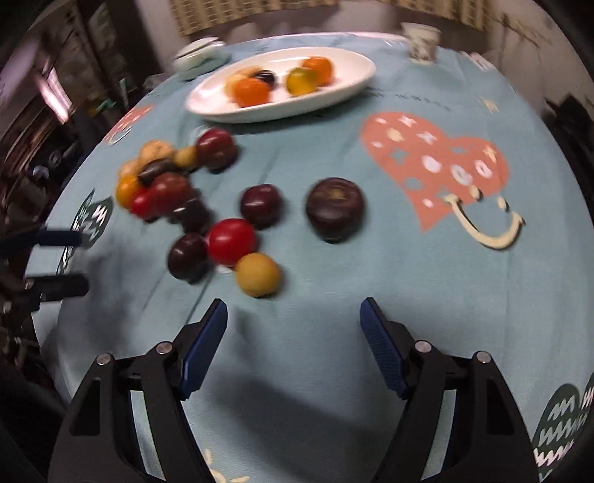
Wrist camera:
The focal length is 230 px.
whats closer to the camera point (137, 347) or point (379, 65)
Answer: point (137, 347)
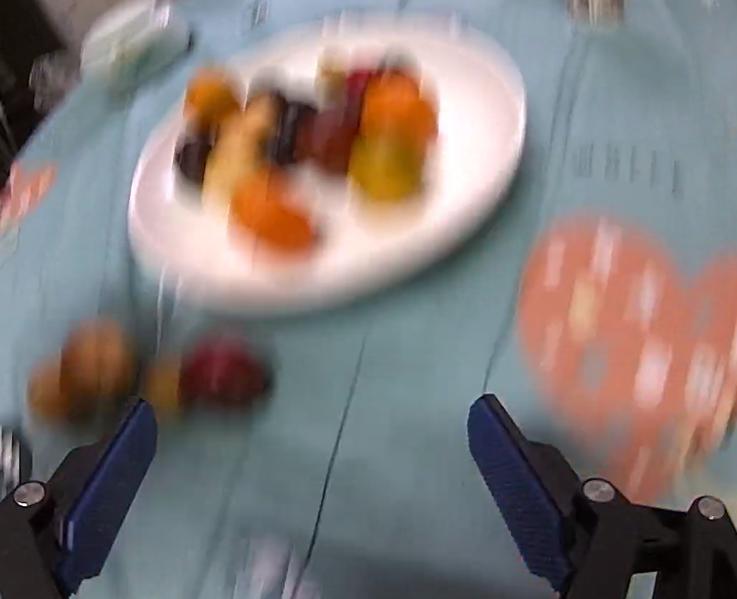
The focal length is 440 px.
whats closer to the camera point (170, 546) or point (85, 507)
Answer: point (85, 507)
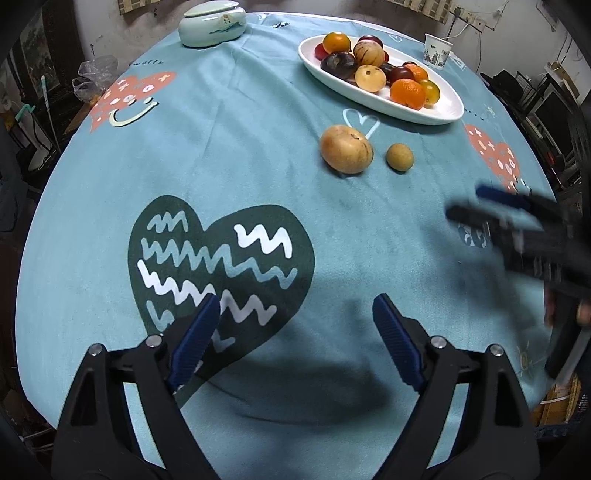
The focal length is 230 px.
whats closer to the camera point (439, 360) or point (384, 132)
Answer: point (439, 360)
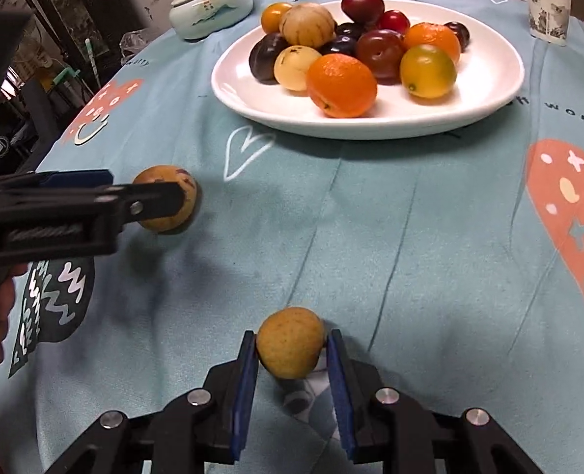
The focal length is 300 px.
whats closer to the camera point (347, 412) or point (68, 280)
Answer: point (347, 412)
